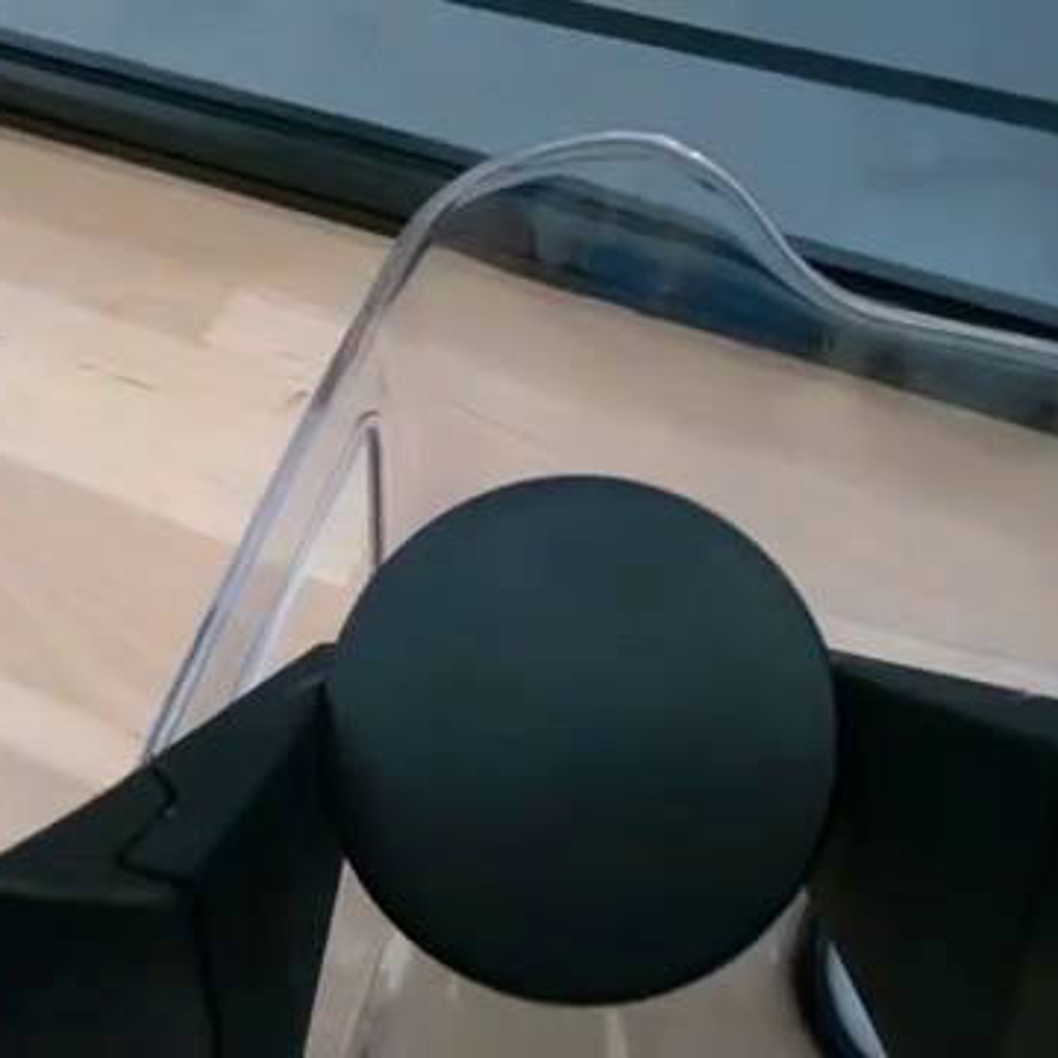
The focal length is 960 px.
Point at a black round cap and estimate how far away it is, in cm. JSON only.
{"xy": [583, 759], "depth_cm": 8.5}
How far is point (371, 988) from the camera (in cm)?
17.9
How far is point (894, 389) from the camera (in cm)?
23.6
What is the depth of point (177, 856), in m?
0.061
